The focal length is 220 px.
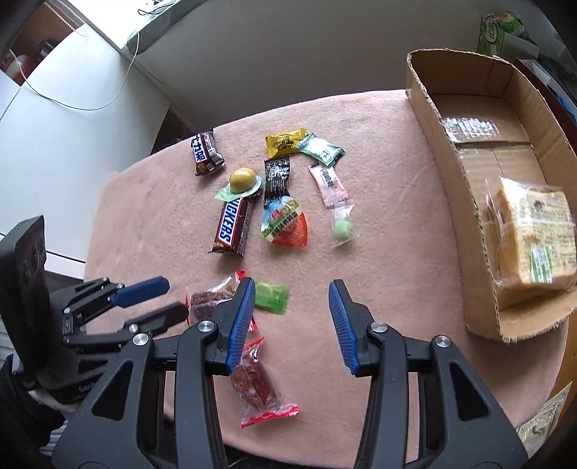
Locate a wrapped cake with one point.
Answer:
(530, 238)

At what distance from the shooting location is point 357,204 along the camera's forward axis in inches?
7.46

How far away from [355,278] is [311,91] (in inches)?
27.81

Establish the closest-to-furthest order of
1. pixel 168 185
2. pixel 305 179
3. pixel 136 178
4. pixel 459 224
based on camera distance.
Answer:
pixel 459 224, pixel 305 179, pixel 168 185, pixel 136 178

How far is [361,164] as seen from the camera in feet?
0.650

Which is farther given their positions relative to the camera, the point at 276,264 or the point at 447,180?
the point at 276,264

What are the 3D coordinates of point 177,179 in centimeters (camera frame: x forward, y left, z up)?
(28.1, 15.7, 6.8)

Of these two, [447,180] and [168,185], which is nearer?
[447,180]

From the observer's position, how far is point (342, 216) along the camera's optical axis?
0.604ft

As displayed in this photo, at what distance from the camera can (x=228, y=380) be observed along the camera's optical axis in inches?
6.97

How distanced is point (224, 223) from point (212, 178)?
0.082 m

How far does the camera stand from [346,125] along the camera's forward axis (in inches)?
8.49

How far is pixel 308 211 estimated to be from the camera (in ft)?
0.666

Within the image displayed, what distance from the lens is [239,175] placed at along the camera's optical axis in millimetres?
215

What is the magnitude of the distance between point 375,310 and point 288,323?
0.242 ft

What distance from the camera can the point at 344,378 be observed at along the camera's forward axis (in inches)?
5.80

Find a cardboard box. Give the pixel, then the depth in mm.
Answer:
(451, 152), 116 mm

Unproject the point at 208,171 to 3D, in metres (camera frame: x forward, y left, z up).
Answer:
(0.256, 0.100, 0.070)

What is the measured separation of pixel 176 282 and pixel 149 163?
23.3 cm
